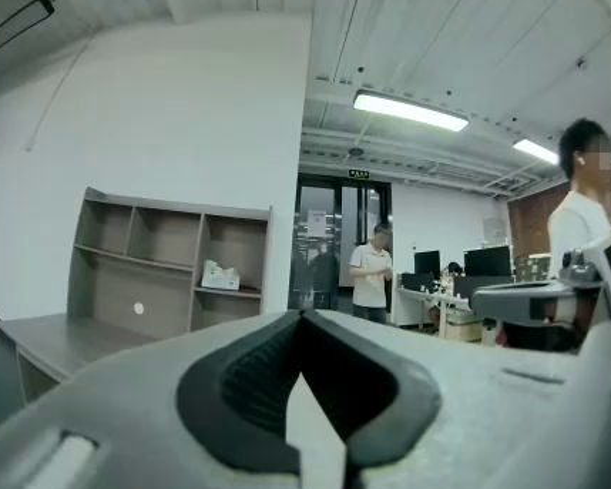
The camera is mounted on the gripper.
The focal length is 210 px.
Q: Guess how far the spot at pixel 220,240 is from the lens.
A: Maybe 2.9 ft.
Q: I wonder if the spot at pixel 395,89 is further away from the camera than the spot at pixel 390,315.
A: Nope
Q: Depth order question: does the spot at pixel 304,174 come after the spot at pixel 410,284 going away from the camera?
A: Yep
Q: From where this photo was taken, how far away is the spot at pixel 390,312?
A: I'd say 11.9 ft.
Q: Depth to the spot at pixel 484,206, please.
A: 13.3 ft or so.
Q: If you stretched a string from the spot at pixel 390,312 straight to the spot at pixel 395,89, how long would it be?
A: The distance is about 11.1 ft.
